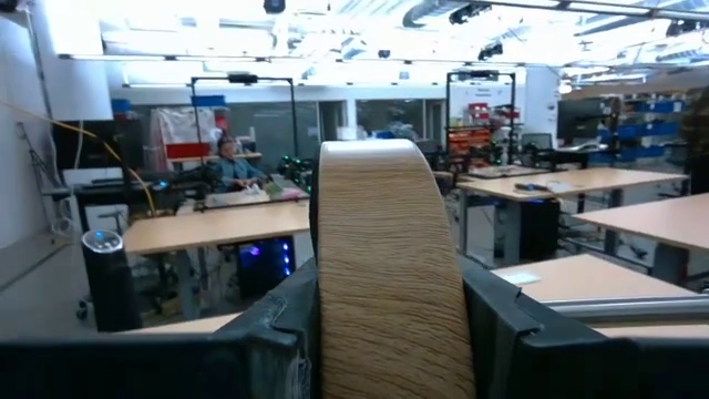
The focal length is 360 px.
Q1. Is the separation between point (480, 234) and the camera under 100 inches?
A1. nope

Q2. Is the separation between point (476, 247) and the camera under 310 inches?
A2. yep

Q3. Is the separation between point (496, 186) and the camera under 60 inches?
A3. nope

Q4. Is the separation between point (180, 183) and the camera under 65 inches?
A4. nope

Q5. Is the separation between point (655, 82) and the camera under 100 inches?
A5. nope

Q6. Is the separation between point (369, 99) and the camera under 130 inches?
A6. nope

